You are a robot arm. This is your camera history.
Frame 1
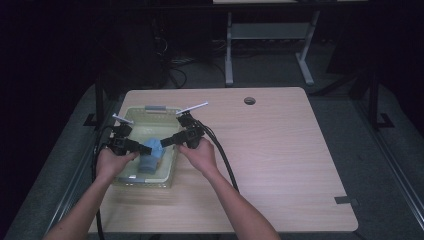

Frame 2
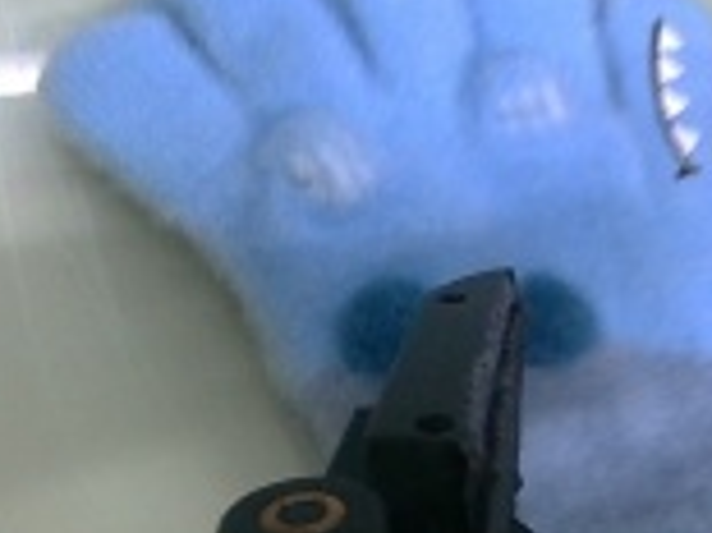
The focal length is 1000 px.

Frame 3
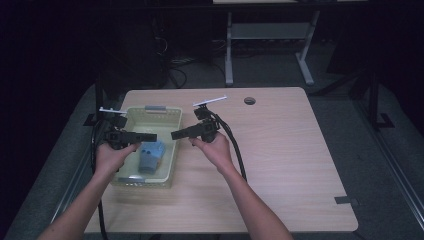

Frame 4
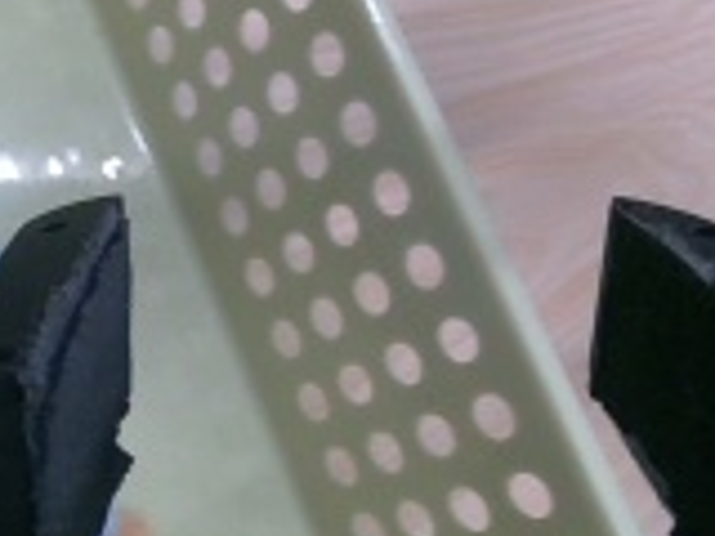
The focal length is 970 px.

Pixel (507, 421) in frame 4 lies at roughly 18 cm from the camera.
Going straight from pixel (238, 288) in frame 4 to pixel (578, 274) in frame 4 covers 14 cm.
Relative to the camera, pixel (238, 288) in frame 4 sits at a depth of 22 cm.
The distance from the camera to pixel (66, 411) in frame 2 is 14 cm.
